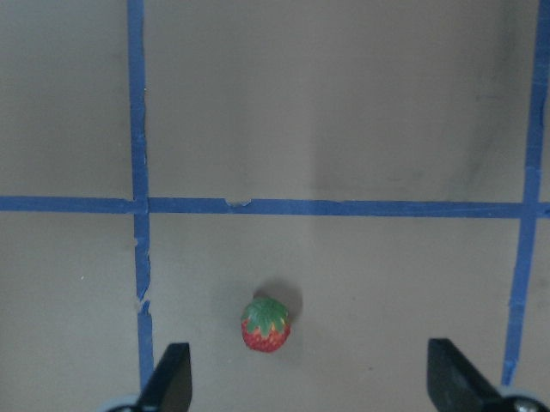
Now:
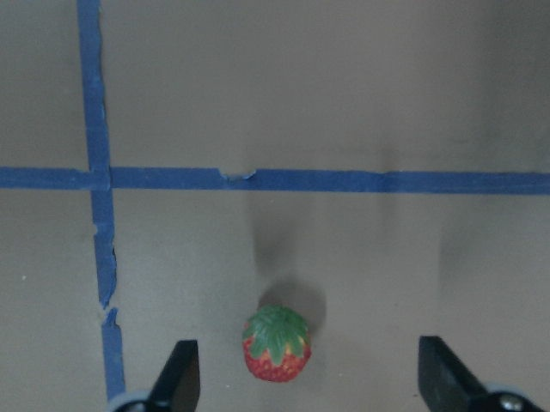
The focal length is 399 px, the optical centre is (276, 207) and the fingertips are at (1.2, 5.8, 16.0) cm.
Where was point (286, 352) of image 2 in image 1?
[271, 329]
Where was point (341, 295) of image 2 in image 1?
[313, 291]
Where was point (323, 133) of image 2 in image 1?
[298, 174]
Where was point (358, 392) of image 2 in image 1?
[327, 365]
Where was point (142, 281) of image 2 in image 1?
[168, 280]
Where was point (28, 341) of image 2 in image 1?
[83, 326]
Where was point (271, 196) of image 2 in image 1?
[262, 218]
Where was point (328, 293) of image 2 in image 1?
[304, 289]
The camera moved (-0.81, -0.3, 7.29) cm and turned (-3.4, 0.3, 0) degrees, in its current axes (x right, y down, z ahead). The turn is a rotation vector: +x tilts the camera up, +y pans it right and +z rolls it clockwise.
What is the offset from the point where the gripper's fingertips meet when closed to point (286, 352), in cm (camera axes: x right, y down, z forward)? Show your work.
Match in image 1: (271, 329)
Lens distortion: small
With the camera's turn undone = (271, 329) rotated by (3.4, -0.3, 0) degrees = (269, 304)
Parallax in y = 304 - 352 = -48 px
Pixels from centre = 304 - 207 = 97 px
Depth = (focal length × move down - pixels from centre × move ahead) / parallax = (399 × (-0.3) - 97 × 7.29) / (-48) = (-119.7 - 707.13) / (-48) = -826.83 / (-48) = 17.2 cm
Right of the camera = (x - centre x) × depth / focal length = (286 - 276) × 17.2 / 399 = 0.4 cm
Down from the camera = (y - centre y) × depth / focal length = (352 - 207) × 17.2 / 399 = 6.3 cm
Offset = (right, down, depth) - fingertips = (0.4, 6.3, 17.2) - (1.2, 5.8, 16.0) = (-0.8, 0.5, 1.2) cm
Between the fingers? maybe
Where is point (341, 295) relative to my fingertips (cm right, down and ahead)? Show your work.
Match in image 1: (313, 291)
Lens distortion: small
With the camera's turn undone = (313, 291) rotated by (3.4, -0.3, 0) degrees = (311, 267)
Parallax in x = 311 - 341 = -30 px
Pixels from centre = 311 - 276 = 35 px
Depth = (focal length × move right - pixels from centre × move ahead) / parallax = (399 × (-0.81) - 35 × 7.29) / (-30) = (-323.19 - 255.15) / (-30) = -578.34 / (-30) = 19.3 cm
Right of the camera = (x - centre x) × depth / focal length = (341 - 276) × 19.3 / 399 = 3.1 cm
Down from the camera = (y - centre y) × depth / focal length = (295 - 207) × 19.3 / 399 = 4.3 cm
Offset = (right, down, depth) - fingertips = (3.1, 4.3, 19.3) - (1.2, 5.8, 16.0) = (1.9, -1.5, 3.3) cm
Between the fingers? no
